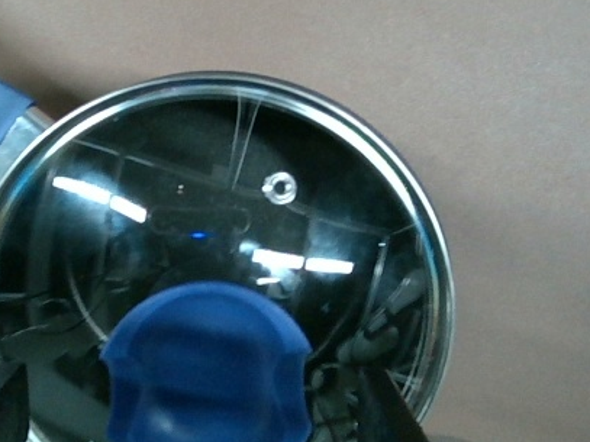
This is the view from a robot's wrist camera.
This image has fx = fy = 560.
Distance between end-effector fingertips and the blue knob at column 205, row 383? 1.5 cm
